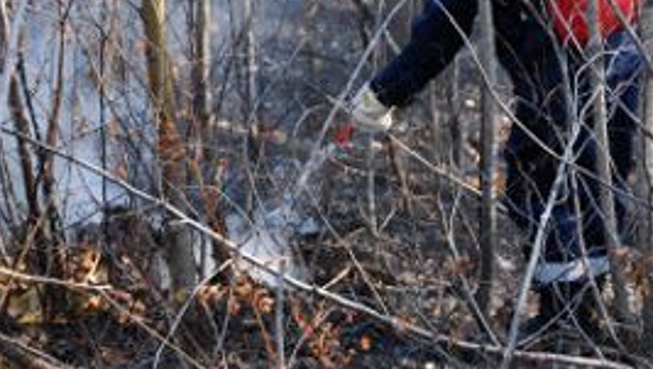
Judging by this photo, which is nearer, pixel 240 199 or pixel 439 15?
pixel 439 15

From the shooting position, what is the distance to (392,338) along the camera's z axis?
4.00 m

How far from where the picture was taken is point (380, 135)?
4.18 m

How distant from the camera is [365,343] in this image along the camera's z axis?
3777mm

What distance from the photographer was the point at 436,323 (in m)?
3.74

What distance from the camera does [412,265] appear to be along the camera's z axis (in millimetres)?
3836

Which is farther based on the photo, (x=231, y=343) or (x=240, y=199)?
(x=240, y=199)

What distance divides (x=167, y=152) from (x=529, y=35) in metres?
1.27

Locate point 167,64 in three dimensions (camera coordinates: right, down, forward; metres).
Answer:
(-0.50, -0.38, 3.55)

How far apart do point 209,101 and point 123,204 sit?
0.56 m

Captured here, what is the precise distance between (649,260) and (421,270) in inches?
43.2

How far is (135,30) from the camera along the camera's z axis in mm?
3854

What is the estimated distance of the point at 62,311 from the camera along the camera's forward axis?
3.97 metres

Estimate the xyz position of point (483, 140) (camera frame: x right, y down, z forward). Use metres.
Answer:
(0.49, -0.14, 3.58)

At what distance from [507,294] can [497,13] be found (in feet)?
3.39

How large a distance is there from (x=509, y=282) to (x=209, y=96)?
121 centimetres

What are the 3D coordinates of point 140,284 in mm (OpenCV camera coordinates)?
(-606, 326, 3724)

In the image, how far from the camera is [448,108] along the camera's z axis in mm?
4768

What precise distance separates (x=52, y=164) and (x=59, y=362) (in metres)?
0.64

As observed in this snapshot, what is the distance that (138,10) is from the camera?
11.9 feet
